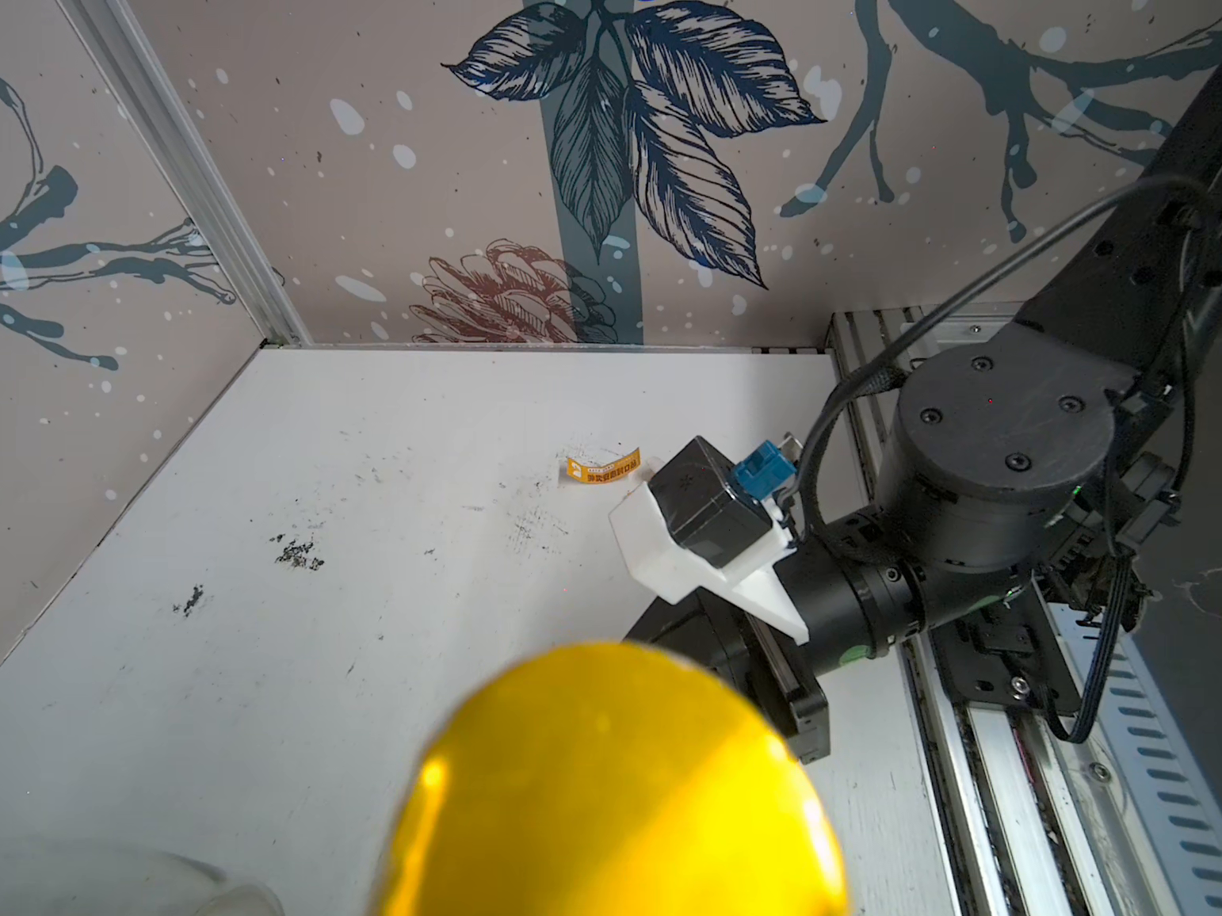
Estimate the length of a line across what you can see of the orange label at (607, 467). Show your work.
Actual span ≈ 6.7 cm
Opposite edges: (567, 472), (639, 464)
Span in pixels = sqrt((639 - 567)^2 + (472 - 464)^2) = 72 px
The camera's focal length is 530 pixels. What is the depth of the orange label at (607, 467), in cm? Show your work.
Depth = focal length * actual span / span in pixels = 530 * 6.7 / 72 = 49.3 cm
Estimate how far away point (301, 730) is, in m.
0.385
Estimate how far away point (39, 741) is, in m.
0.404
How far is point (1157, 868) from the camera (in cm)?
28.2
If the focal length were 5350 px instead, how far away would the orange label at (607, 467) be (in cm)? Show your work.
Depth = focal length * actual span / span in pixels = 5350 * 6.7 / 72 = 497.8 cm
